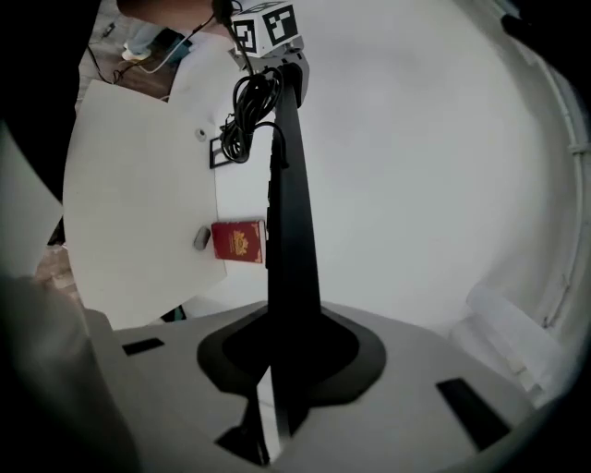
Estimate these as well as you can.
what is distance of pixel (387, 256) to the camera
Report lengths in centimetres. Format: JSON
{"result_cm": 46.2}
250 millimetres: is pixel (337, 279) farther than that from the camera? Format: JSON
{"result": true}
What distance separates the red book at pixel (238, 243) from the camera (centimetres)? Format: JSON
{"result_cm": 56.8}
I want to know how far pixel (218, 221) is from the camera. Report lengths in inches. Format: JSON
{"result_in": 25.3}
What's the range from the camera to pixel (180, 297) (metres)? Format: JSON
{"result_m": 0.425}
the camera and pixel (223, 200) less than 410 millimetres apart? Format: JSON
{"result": false}
